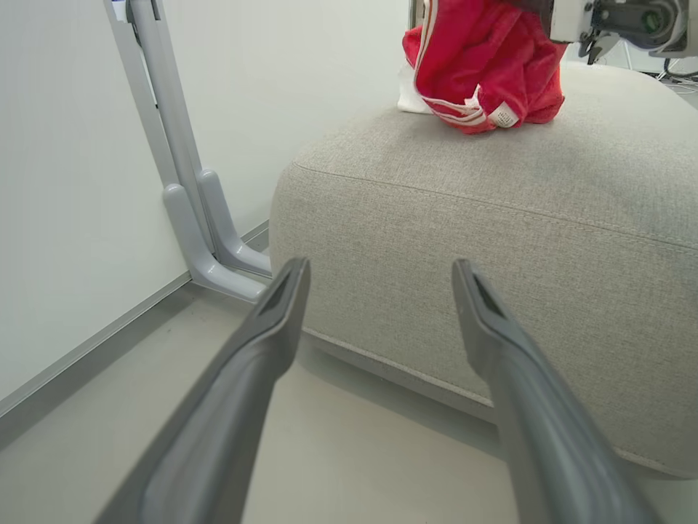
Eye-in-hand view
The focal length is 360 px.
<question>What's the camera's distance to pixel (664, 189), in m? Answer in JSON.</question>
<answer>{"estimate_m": 0.262}</answer>
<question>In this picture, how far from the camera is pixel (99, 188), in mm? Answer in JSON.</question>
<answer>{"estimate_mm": 468}</answer>
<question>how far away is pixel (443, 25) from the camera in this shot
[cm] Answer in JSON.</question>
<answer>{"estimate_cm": 33.9}</answer>
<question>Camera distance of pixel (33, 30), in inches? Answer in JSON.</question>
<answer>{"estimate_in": 14.3}</answer>
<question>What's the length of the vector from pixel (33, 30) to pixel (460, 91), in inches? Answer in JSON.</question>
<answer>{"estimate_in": 17.7}</answer>
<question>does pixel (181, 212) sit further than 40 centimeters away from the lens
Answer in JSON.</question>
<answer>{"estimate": true}</answer>
